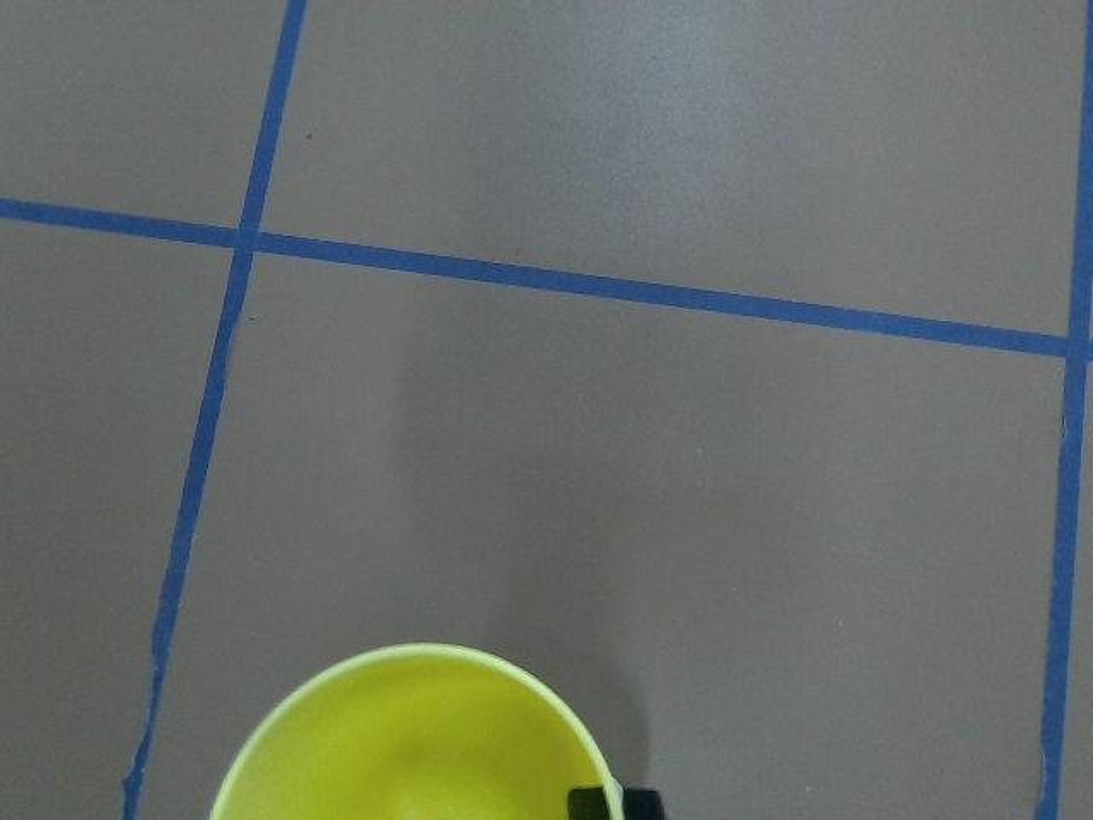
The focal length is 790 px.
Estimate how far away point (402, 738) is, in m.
0.22
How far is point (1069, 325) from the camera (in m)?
0.37
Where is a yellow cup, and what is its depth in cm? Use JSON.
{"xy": [415, 730], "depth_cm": 21.8}
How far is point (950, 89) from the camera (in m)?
0.39
